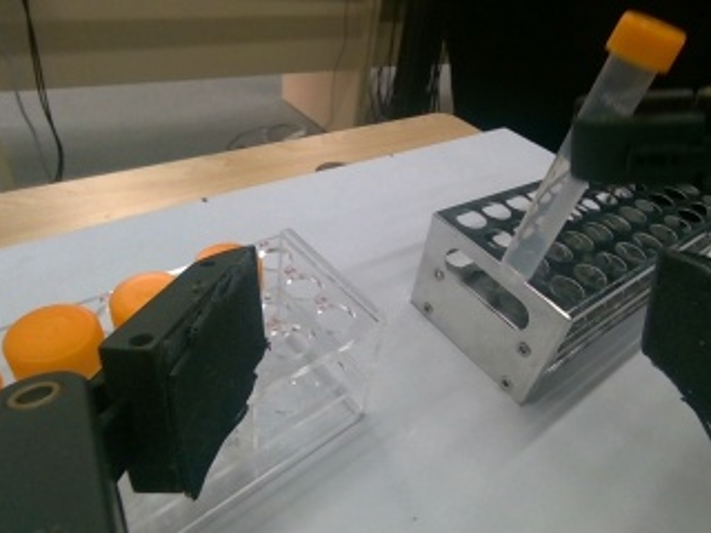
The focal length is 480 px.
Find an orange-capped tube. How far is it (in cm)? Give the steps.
Pixel: (141, 285)
Opposite edges: (111, 312), (159, 271)
Size in the image = √((159 − 111)² + (312 − 271)²) = 63 px
Real size ≈ 1.8 cm
Distance = focal length × real size / size in the image = 480 × 1.8 / 63 = 13.7 cm
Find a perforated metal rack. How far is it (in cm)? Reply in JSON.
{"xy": [521, 325], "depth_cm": 26.8}
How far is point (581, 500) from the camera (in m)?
0.241
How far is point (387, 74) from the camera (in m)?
1.823
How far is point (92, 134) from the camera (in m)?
1.756
